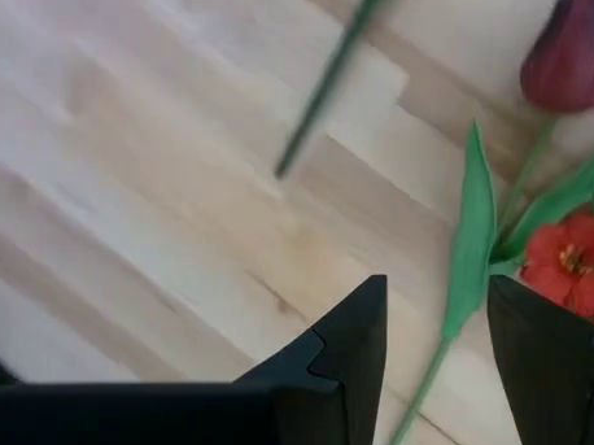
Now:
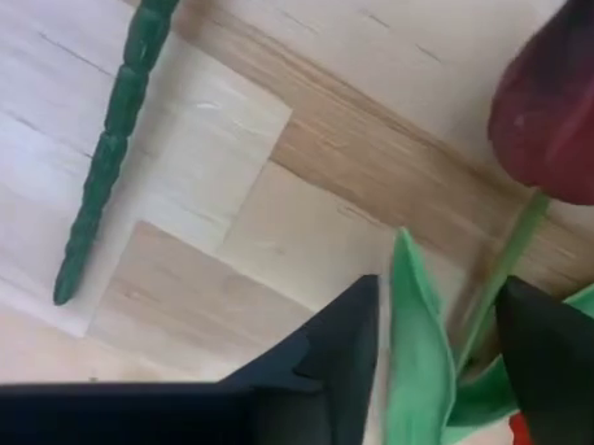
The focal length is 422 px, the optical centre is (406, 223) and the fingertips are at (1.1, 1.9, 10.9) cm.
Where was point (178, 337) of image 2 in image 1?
[336, 211]
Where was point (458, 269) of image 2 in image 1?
[499, 177]
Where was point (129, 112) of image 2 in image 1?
[332, 74]
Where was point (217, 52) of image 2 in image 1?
[378, 46]
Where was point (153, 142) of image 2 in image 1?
[337, 94]
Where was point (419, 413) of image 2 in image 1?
[474, 251]
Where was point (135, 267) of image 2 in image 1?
[319, 161]
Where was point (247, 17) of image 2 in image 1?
[396, 29]
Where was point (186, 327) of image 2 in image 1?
[341, 203]
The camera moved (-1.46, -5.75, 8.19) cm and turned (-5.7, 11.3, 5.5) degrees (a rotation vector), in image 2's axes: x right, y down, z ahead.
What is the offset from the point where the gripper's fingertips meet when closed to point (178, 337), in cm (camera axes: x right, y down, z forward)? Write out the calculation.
In image 1: (336, 211)
Lens distortion: small
Corrected for the turn = (336, 211) rotated by (5.7, -11.3, -5.5) degrees = (243, 178)
Shift in y = 178 - 337 = -159 px
Pixels from centre = 178 - 223 = -45 px
Depth = (focal length * move down - pixels from centre * move ahead) / shift = (422 * (-5.75) - (-45) * 8.19) / (-159) = (-2426.5 - (-368.55)) / (-159) = -2057.95 / (-159) = 12.9 cm
Right of the camera = (x - centre x) * depth / focal length = (178 - 406) * 12.9 / 422 = -7.0 cm
Down from the camera = (y - centre y) * depth / focal length = (337 - 223) * 12.9 / 422 = 3.5 cm
From the fingertips = (right, down, depth) - fingertips = (-7.0, 3.5, 12.9) - (1.1, 1.9, 10.9) = (-8.1, 1.6, 2.0) cm
Between the fingers? no
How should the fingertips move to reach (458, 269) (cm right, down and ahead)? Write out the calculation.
In image 1: (499, 177)
Lens distortion: small
Corrected for the turn = (499, 177) rotated by (5.7, -11.3, -5.5) degrees = (408, 131)
Shift in y = 131 - 269 = -138 px
Pixels from centre = 131 - 223 = -92 px
Depth = (focal length * move down - pixels from centre * move ahead) / shift = (422 * (-5.75) - (-92) * 8.19) / (-138) = (-2426.5 - (-753.48)) / (-138) = -1673.02 / (-138) = 12.1 cm
Right of the camera = (x - centre x) * depth / focal length = (458 - 406) * 12.1 / 422 = 1.5 cm
Down from the camera = (y - centre y) * depth / focal length = (269 - 223) * 12.1 / 422 = 1.3 cm
From the fingertips = (right, down, depth) - fingertips = (1.5, 1.3, 12.1) - (1.1, 1.9, 10.9) = (0.4, -0.6, 1.2) cm
Between the fingers? maybe
